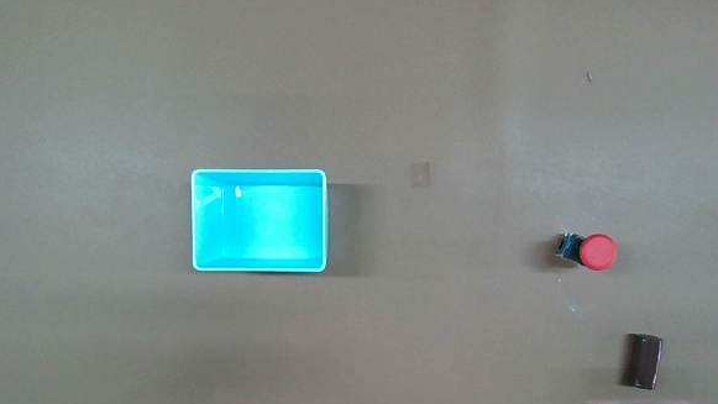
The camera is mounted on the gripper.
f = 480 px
Tell me the width of the red button seen at x=598, y=248 in the real world. (Unit: m) Roughly is fine. Format: JSON
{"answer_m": 0.04}
Which one is closer up, the box seen at x=260, y=220 or the red button seen at x=598, y=248? Format: JSON
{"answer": "red button"}
